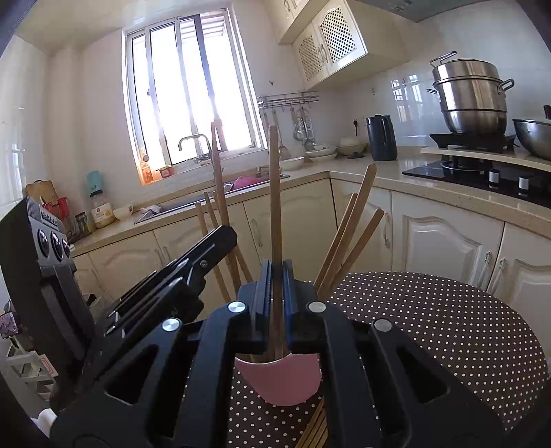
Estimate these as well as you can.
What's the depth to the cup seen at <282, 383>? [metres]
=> Roughly 0.142 metres.
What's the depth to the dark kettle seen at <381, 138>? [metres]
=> Roughly 0.888 metres.
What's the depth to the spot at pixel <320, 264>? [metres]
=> Roughly 1.081 metres.
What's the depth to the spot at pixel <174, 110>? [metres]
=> Roughly 1.290 metres.
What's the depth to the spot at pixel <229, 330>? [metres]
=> Roughly 0.063 metres.
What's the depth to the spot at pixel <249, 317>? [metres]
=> Roughly 0.072 metres.
